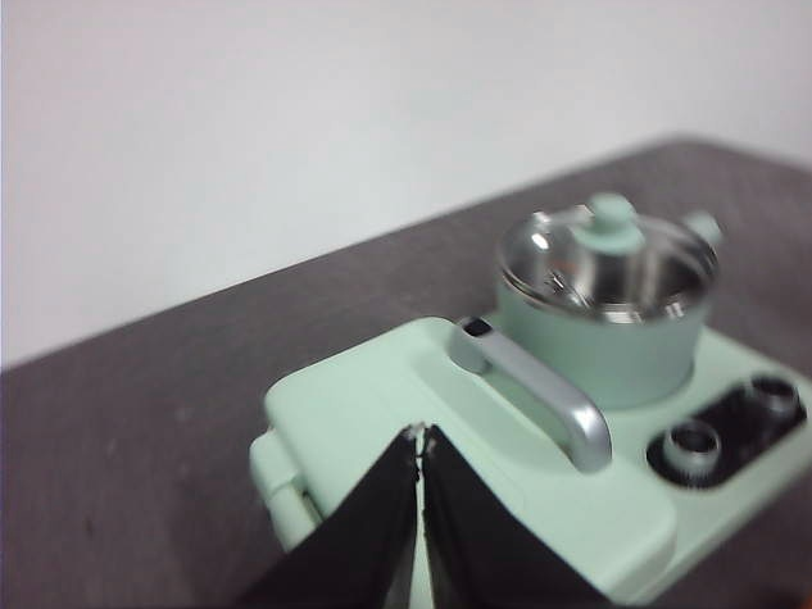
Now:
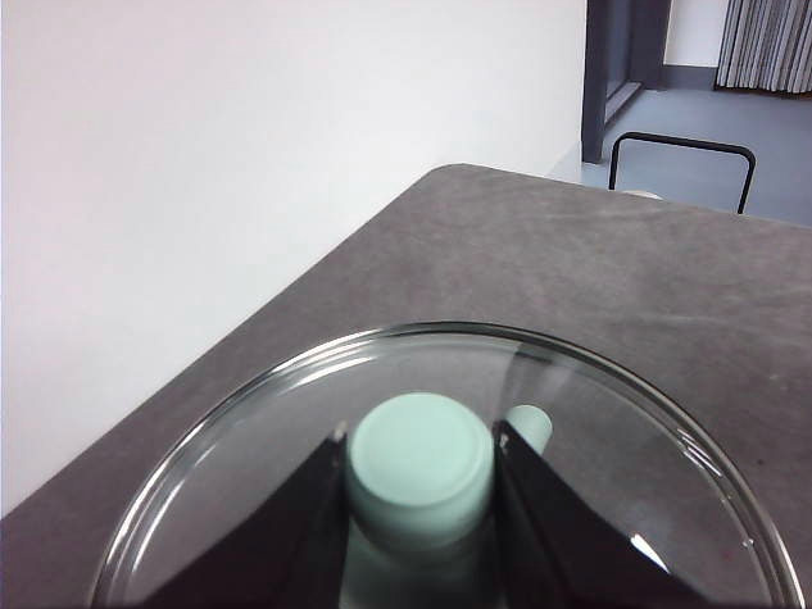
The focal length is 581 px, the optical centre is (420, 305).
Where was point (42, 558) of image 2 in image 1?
[339, 279]
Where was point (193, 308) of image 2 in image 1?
[458, 170]
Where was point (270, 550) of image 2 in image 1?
on the gripper
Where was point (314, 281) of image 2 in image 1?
[544, 183]
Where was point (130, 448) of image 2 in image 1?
[399, 243]
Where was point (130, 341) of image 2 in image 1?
[416, 175]
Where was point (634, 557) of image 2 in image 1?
on the gripper
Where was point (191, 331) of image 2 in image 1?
[452, 187]
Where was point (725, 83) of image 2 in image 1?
out of view
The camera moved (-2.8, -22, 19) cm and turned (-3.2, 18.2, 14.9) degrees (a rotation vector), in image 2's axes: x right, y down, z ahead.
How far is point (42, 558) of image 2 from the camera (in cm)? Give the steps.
Same point in image 1: (339, 279)
Lens distortion: small
Corrected for the turn = (339, 279) rotated by (3.2, -18.2, -14.9) degrees = (127, 292)
Parallax in y = 292 - 558 = -266 px
Pixels from centre = 292 - 305 = -13 px
Depth = (focal length * move down - pixels from centre * move ahead) / parallax = (581 * (-22) - (-13) * 19) / (-266) = (-12782 - (-247)) / (-266) = -12535 / (-266) = 47.1 cm
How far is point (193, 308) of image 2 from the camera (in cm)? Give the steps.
Same point in image 1: (458, 170)
Lens distortion: small
Corrected for the turn = (458, 170) rotated by (3.2, -18.2, -14.9) degrees = (228, 149)
Parallax in y = 149 - 308 = -159 px
Pixels from centre = 149 - 305 = -156 px
Depth = (focal length * move down - pixels from centre * move ahead) / parallax = (581 * (-22) - (-156) * 19) / (-159) = (-12782 - (-2964)) / (-159) = -9818 / (-159) = 61.7 cm
